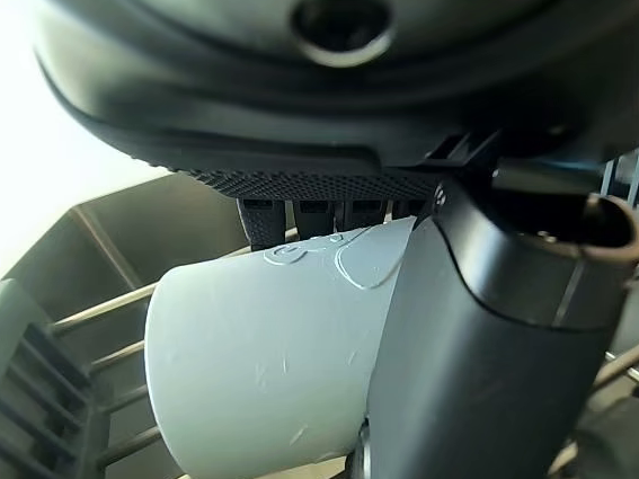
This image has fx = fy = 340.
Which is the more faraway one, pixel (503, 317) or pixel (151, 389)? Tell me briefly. Pixel (151, 389), it's more distant.
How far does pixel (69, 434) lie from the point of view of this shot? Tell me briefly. It's 13.0 cm away.
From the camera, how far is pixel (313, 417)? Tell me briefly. Pixel (313, 417) sits about 8.5 cm away.
